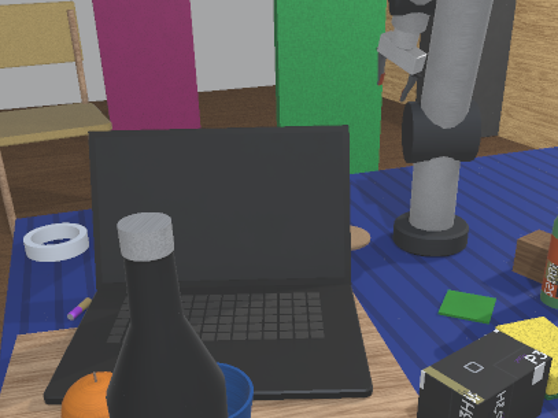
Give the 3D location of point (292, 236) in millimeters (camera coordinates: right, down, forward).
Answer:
(19, 39, 877)

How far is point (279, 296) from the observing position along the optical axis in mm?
848

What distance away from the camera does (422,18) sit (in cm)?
122.4

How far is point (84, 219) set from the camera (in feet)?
3.771

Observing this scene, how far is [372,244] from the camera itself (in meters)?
1.022

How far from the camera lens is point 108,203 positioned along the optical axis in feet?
2.885

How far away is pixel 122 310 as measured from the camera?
0.824 m

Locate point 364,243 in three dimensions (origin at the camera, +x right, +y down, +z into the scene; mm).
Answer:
(137, 56, 1019)

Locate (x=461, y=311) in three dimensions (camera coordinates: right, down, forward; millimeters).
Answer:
(239, 135, 817)

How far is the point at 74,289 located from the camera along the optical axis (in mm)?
907

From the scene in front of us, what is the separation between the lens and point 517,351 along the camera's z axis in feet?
2.019

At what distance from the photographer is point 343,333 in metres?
0.760
